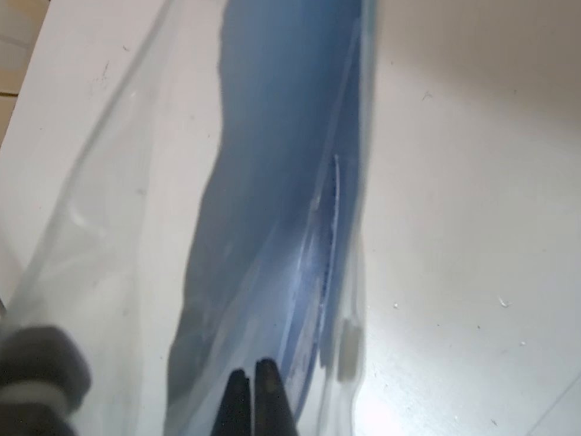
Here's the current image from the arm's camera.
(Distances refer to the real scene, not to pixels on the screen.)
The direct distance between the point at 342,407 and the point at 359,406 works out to 10 mm.
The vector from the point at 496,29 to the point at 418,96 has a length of 48 mm.
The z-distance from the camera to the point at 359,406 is 249 mm.
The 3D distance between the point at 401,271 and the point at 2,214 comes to 473 mm.
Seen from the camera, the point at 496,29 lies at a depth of 211 mm.
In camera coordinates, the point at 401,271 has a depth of 237 mm.
